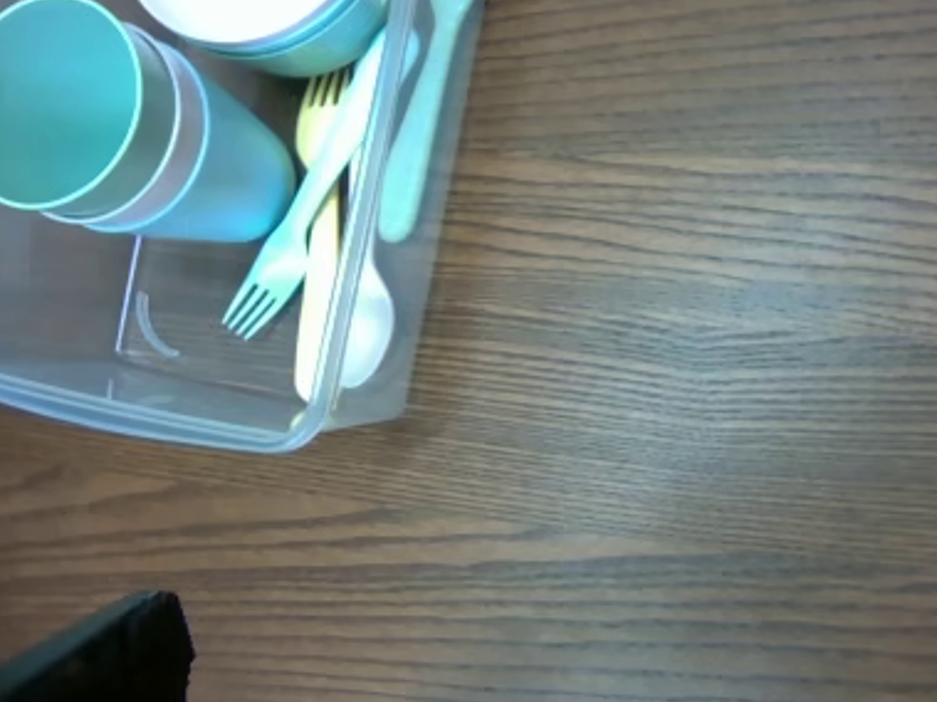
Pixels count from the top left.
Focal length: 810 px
- the container at (60, 315) left-right relation to gripper: Left.
- the teal cup at (60, 97) L/R: Left.
- depth reading for the teal cup at (60, 97): 30 centimeters.
- fingertip plane to the container at (60, 315): 26 centimeters.
